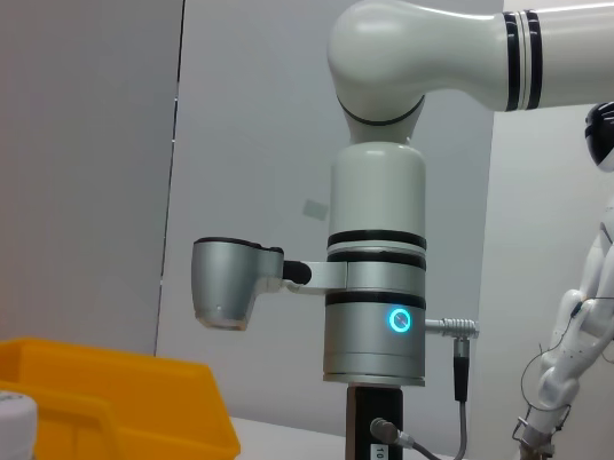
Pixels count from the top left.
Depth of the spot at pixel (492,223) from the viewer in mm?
About 2557 mm.
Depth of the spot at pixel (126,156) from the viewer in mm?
About 808 mm.
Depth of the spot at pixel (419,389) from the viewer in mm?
About 836 mm.
